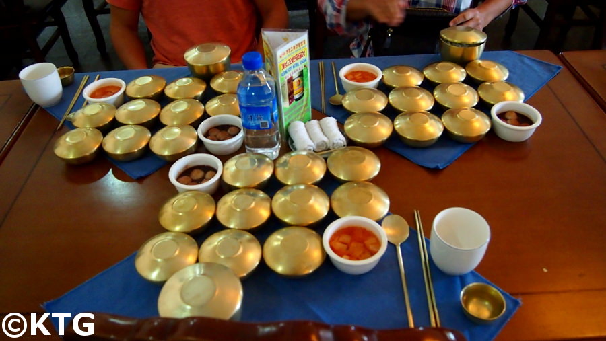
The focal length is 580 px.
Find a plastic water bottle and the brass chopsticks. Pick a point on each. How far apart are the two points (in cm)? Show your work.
Plastic water bottle: pixel (258, 107), depth ≈ 90.5 cm
Brass chopsticks: pixel (427, 273), depth ≈ 78.2 cm
Gap in the image plane ≈ 33.8 cm
Depth gap = 90.5 − 78.2 = 12.3 cm
Straight-line distance = √(gap in the image plane² + depth gap²) = √(33.8² + 12.3²) = 36.0 cm
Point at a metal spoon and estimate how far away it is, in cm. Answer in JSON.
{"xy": [397, 239], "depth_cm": 82.4}
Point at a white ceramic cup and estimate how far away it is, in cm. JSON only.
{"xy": [458, 240], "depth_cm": 82.4}
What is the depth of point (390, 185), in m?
0.91
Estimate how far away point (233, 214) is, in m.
0.84
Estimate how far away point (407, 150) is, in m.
0.97
